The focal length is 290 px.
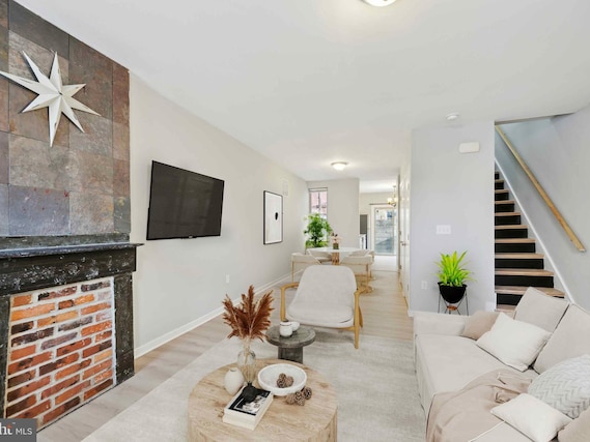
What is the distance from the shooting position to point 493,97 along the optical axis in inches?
120

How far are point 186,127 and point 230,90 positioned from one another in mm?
845

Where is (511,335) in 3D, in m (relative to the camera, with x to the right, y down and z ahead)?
(1.42, 0.75, 1.89)

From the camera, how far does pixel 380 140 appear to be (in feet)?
14.8

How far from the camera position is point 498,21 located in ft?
6.31

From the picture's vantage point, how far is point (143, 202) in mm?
2868

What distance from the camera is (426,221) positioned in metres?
3.98

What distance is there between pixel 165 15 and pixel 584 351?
3.09 m

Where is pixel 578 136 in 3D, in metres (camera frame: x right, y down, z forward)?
(3.30, -0.99, 3.36)

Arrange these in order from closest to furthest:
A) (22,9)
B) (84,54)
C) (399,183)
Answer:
1. (22,9)
2. (84,54)
3. (399,183)

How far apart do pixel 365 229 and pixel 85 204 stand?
33.0 ft

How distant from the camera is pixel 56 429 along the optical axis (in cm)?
183

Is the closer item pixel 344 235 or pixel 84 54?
pixel 84 54

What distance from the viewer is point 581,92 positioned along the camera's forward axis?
115 inches

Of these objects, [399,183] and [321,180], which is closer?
[399,183]

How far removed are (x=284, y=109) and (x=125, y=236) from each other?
2126mm

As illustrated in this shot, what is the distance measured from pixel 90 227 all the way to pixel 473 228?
4.19m

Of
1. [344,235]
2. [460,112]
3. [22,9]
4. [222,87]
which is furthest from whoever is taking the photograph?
[344,235]

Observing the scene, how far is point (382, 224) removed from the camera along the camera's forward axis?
11222 mm

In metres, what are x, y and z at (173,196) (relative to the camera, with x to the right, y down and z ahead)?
(-1.29, -0.27, 3.10)

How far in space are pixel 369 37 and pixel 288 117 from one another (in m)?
1.63

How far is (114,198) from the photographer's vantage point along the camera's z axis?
2.46 meters

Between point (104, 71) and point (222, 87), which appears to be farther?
point (222, 87)
